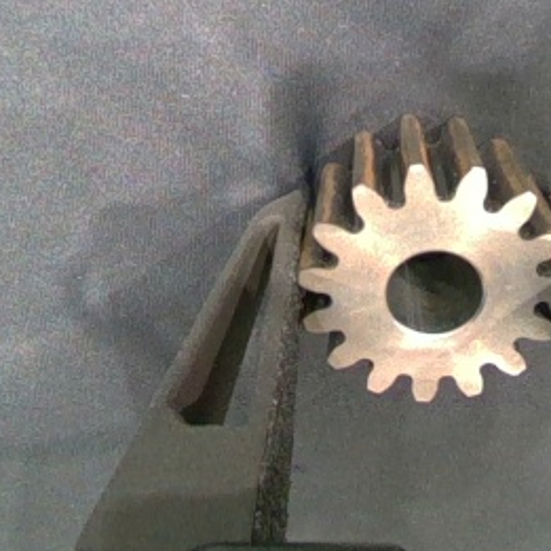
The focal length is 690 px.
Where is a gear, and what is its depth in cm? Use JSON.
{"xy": [438, 214], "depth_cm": 10.0}
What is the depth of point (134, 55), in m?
0.11
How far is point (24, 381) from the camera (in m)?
0.14
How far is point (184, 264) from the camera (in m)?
0.13
